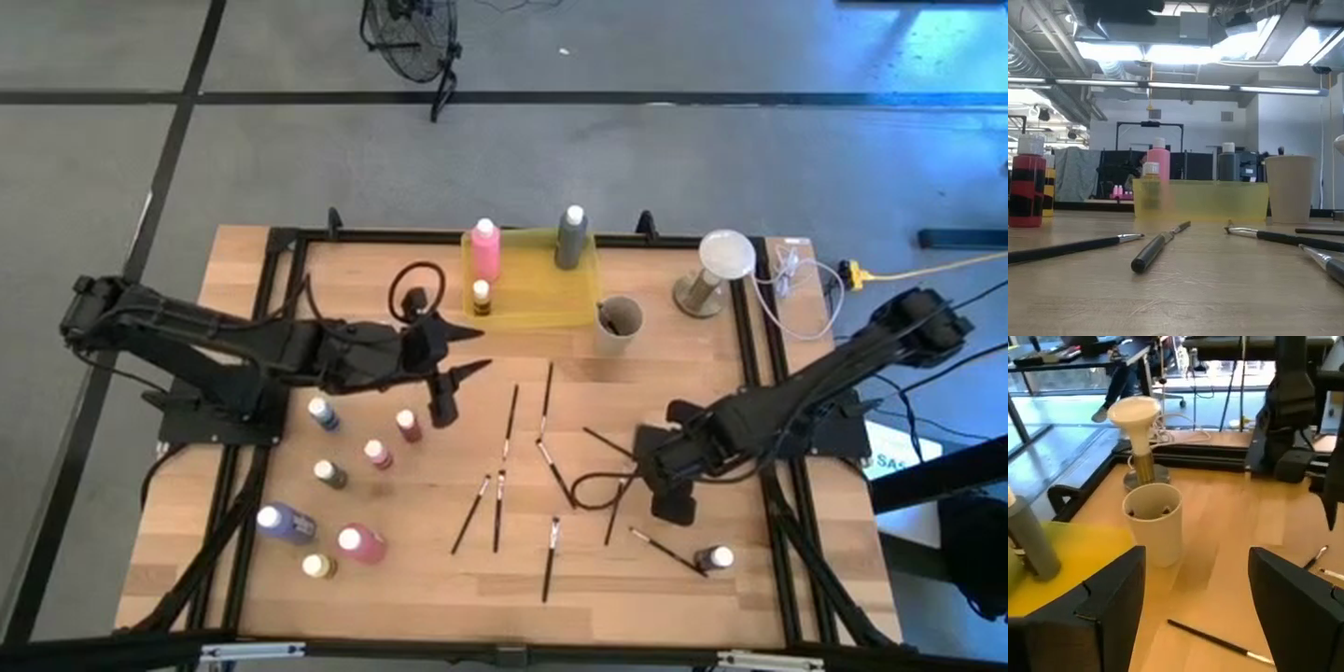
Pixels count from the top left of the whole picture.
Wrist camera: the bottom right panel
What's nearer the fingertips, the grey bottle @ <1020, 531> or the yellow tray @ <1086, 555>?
The grey bottle.
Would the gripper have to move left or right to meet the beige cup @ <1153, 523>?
Left.
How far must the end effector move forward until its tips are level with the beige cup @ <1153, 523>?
Approximately 10.3 inches.
